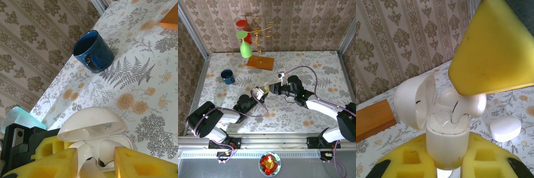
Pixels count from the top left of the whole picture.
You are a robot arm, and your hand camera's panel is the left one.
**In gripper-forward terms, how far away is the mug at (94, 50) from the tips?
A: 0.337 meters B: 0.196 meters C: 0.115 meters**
A

